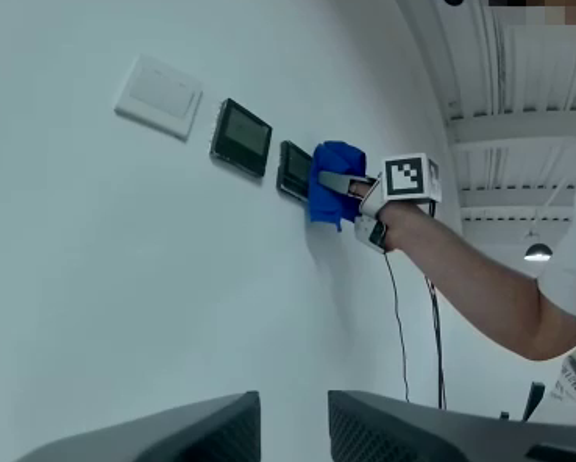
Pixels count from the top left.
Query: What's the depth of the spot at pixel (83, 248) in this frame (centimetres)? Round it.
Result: 18
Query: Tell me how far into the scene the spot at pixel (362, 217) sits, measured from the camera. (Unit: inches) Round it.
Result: 15
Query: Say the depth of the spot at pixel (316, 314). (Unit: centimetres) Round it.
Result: 40
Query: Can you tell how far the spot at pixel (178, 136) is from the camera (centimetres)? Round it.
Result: 26
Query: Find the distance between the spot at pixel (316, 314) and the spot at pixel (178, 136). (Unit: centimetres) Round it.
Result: 34
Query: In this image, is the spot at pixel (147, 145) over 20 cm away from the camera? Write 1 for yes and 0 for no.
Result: 1
